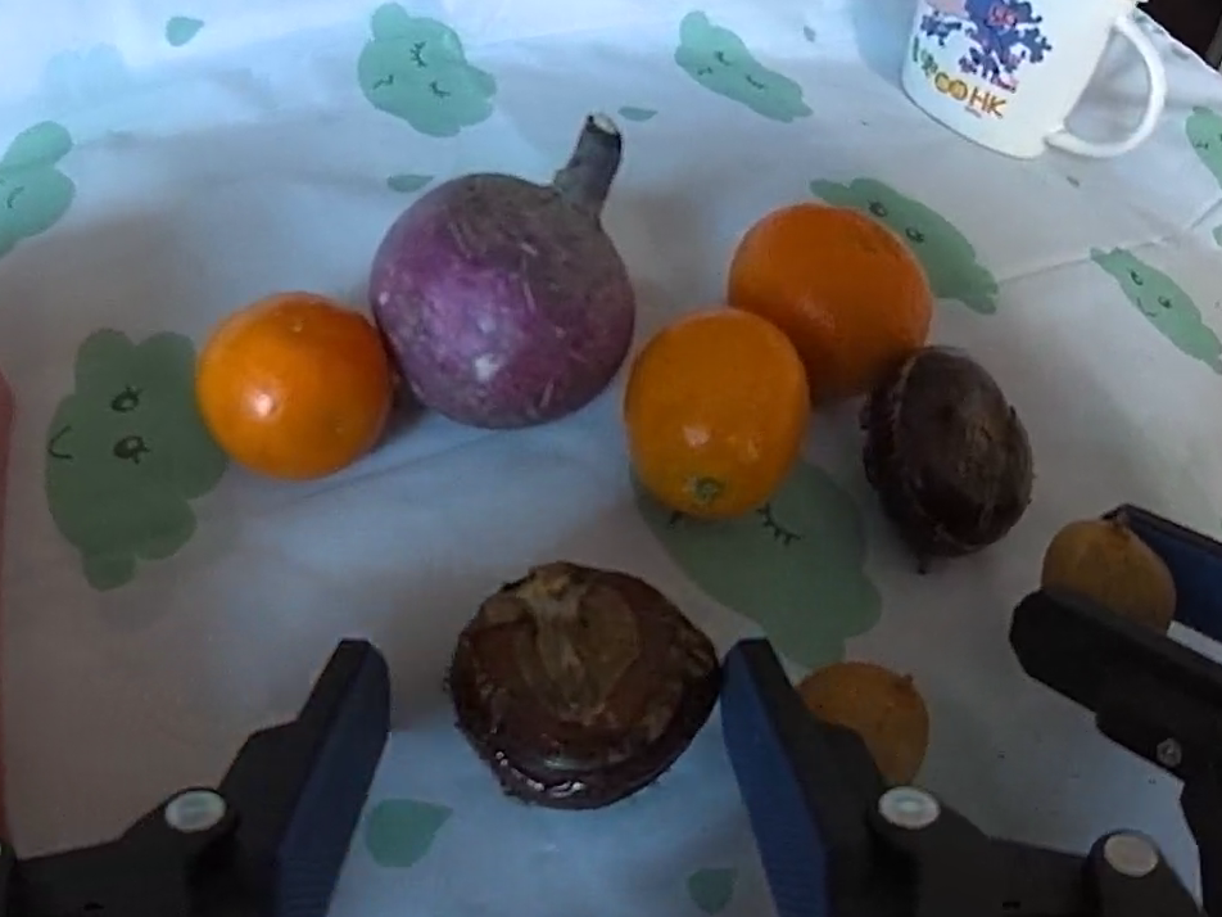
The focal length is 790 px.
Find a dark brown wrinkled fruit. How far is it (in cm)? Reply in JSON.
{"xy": [579, 680], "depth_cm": 10.7}
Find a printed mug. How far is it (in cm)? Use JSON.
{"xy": [1022, 7], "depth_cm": 21.9}
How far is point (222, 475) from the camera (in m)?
0.148
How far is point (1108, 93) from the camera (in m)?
0.298
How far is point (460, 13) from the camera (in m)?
0.253
